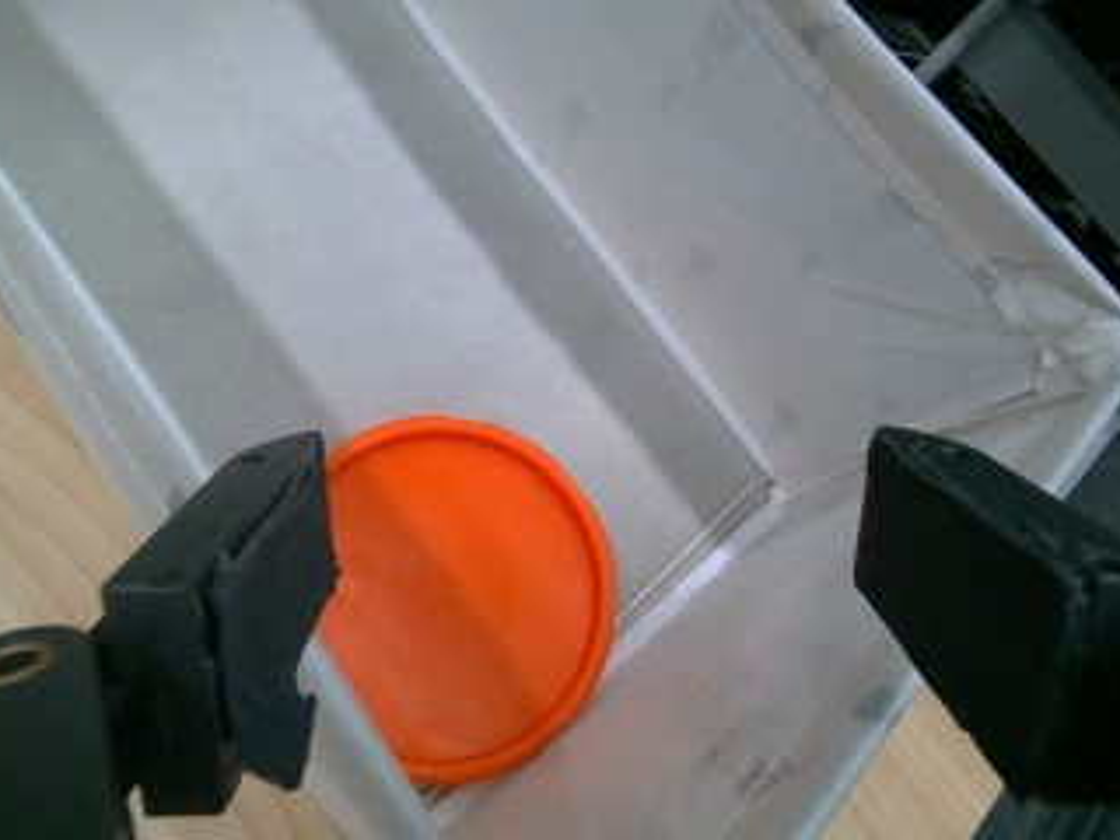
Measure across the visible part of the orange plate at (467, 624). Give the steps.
True size ≈ 14.9 cm
Edge pixels: (460, 783), (476, 423)
Size in pixels = √((476 - 460)² + (783 - 423)²) = 360 px
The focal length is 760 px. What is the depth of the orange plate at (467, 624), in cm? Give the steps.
Depth = focal length · true size / size in pixels = 760 · 14.9 / 360 = 31.5 cm
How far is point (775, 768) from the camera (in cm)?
18.0
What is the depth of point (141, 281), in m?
0.339
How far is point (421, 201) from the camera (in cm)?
40.0
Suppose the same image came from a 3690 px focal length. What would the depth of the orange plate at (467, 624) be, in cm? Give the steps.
Depth = focal length · true size / size in pixels = 3690 · 14.9 / 360 = 152.7 cm
